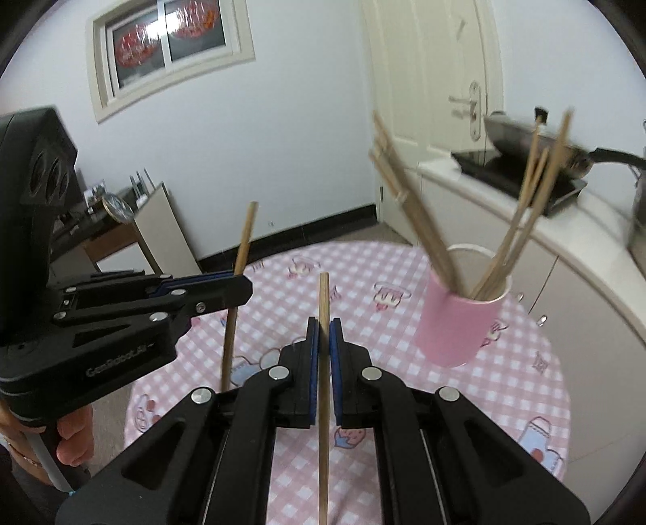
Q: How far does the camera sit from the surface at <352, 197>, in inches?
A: About 69.3 inches
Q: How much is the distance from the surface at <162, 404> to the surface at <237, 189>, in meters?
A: About 1.418 meters
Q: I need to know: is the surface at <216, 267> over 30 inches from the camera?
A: Yes
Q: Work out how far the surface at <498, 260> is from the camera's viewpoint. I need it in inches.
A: About 7.8 inches
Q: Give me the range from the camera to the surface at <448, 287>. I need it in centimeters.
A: About 18.1 centimeters
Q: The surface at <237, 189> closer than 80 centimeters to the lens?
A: No
